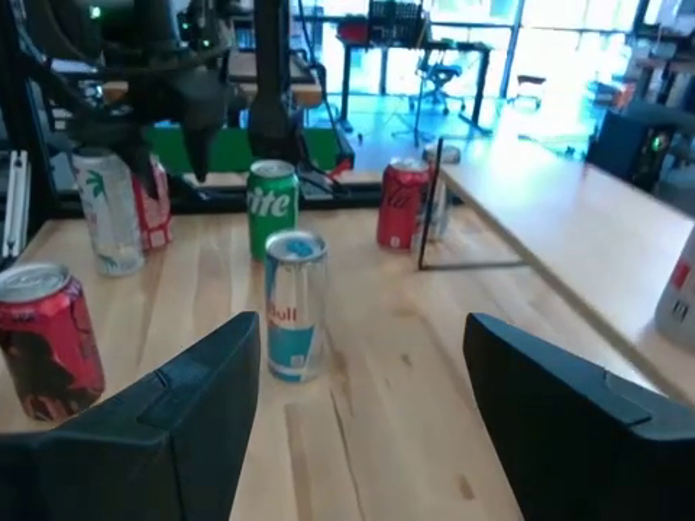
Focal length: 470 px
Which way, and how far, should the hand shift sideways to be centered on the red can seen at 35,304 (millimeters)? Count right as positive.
-225
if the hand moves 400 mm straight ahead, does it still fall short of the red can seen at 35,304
no
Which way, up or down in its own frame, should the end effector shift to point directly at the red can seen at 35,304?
down
